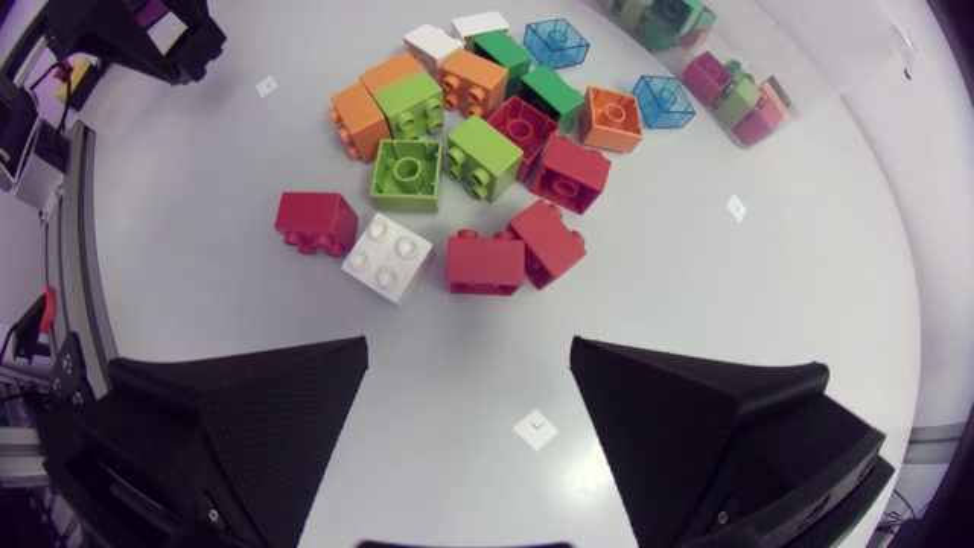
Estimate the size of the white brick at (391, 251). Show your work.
Real span ≈ 3.1 cm
Edges: (369, 286), (406, 229)
Span in pixels = √((406 - 369)² + (286 - 229)²) = 68 px
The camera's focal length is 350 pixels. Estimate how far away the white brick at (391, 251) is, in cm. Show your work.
Distance = focal length × real span / span in pixels = 350 × 3.1 / 68 = 16.0 cm
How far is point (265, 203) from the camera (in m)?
0.176
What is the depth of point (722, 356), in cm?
16.2
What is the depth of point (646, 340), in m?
0.165
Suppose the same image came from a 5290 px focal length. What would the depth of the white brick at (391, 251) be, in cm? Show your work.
Distance = focal length × real span / span in pixels = 5290 × 3.1 / 68 = 241.2 cm
